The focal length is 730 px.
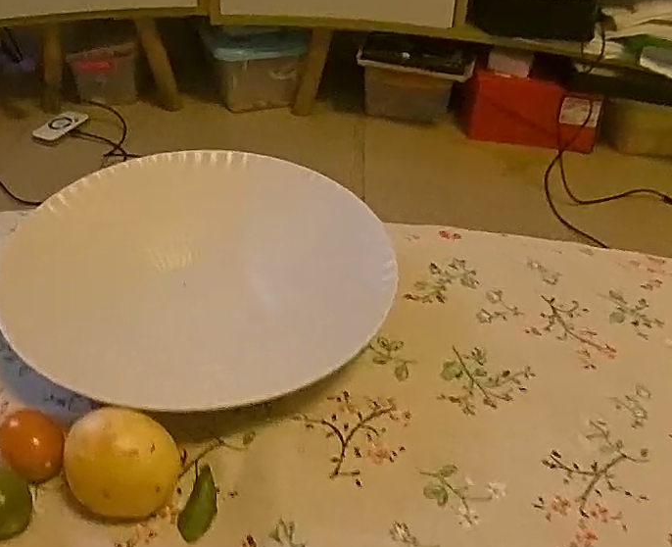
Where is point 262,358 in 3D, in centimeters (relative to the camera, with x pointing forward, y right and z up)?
(35.3, -3.6, -4.1)

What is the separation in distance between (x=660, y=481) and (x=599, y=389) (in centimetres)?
6.2

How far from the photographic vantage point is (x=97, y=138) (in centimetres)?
115.8

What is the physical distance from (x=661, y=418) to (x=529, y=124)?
907mm

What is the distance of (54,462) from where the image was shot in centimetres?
30.6

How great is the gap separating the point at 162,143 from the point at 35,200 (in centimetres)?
22.9

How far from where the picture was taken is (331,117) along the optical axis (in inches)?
49.10

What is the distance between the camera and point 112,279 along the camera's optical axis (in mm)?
397

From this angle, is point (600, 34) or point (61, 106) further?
point (61, 106)

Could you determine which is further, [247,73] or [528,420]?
[247,73]

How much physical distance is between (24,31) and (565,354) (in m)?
1.109

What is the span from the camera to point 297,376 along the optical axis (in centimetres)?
32.4

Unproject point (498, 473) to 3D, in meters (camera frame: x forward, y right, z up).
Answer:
(0.326, 0.077, -0.090)

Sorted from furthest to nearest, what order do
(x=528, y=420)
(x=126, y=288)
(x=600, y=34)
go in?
(x=600, y=34) → (x=126, y=288) → (x=528, y=420)

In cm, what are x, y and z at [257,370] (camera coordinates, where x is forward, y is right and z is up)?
(34.0, -3.7, -4.5)

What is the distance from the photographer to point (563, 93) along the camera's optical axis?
3.790 ft

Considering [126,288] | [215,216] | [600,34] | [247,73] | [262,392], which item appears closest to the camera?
[262,392]

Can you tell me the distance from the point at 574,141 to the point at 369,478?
40.42 inches

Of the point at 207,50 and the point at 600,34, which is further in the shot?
the point at 207,50

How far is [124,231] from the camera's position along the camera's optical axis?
419 millimetres

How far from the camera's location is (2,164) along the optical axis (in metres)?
1.103

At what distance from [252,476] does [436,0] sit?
36.80 inches

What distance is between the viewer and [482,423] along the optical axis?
348 millimetres
